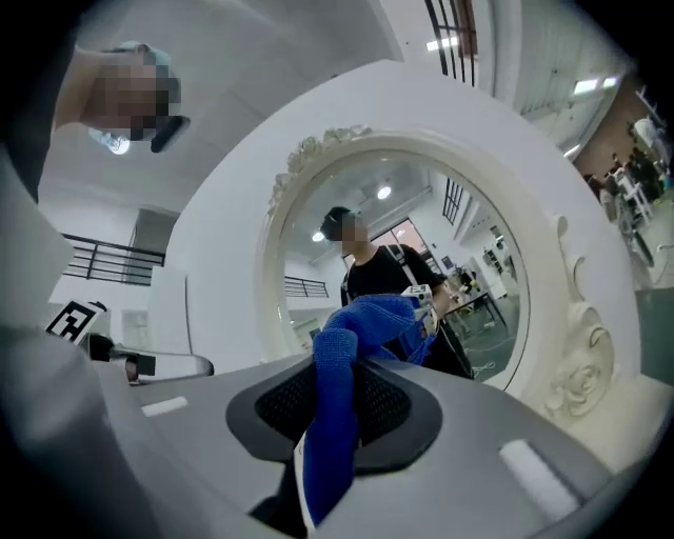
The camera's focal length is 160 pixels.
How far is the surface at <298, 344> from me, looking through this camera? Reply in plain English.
Looking through the camera, the surface at <298, 344> is about 34.5 centimetres away.
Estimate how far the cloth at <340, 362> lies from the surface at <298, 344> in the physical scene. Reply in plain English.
The cloth at <340, 362> lies at a distance from the surface at <298, 344> of about 29.7 centimetres.
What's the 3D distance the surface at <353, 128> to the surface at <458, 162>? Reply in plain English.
Measured in 3D, the distance from the surface at <353, 128> to the surface at <458, 162> is 22.0 centimetres.
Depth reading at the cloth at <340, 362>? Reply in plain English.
The estimated depth of the cloth at <340, 362> from the camera is 8.5 centimetres.
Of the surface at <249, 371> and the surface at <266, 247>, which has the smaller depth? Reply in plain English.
Comparing the surface at <249, 371> with the surface at <266, 247>, the nearer to the camera is the surface at <249, 371>.
